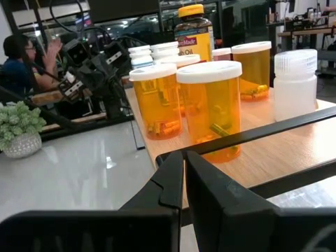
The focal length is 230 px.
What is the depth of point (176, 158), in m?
0.10
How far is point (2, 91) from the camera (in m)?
0.68
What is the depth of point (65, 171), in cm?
51.2
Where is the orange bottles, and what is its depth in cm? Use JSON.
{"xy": [210, 109], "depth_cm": 17.2}
